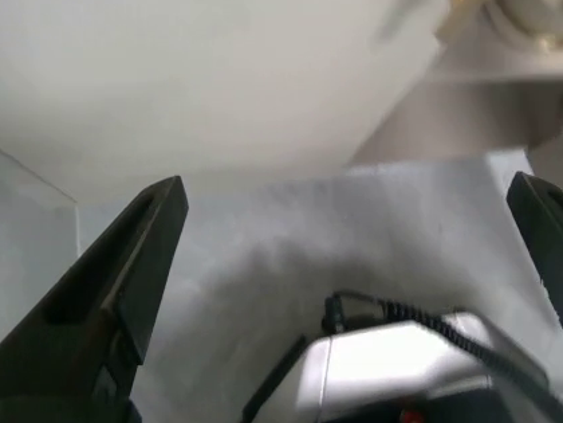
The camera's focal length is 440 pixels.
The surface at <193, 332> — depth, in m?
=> 0.751 m
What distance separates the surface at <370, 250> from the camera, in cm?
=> 82.2 cm
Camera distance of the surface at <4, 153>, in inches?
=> 16.1 in
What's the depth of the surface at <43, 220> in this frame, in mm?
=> 632 mm
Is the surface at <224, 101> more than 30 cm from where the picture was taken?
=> yes
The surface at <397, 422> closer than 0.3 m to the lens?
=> no
